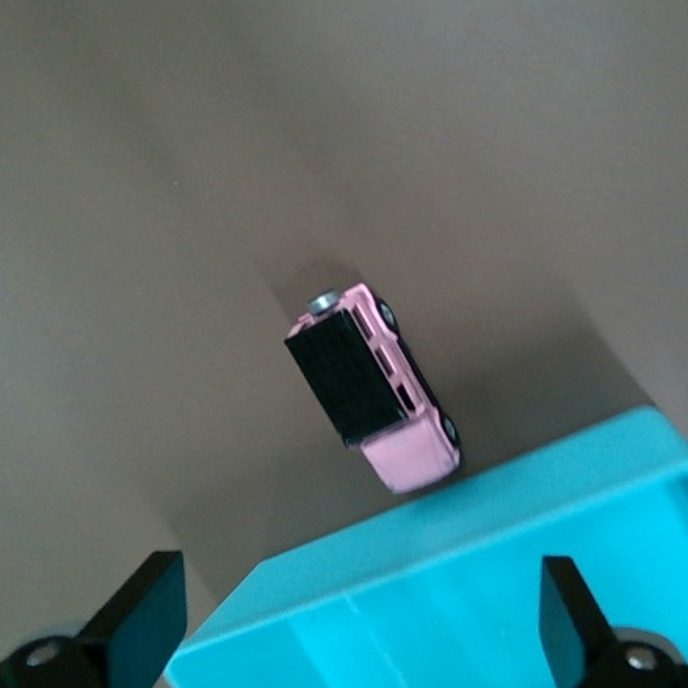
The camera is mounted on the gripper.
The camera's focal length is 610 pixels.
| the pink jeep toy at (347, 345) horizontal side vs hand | left |
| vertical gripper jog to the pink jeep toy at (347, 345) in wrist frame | up by 4.1 cm |
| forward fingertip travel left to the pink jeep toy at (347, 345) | 17.5 cm |
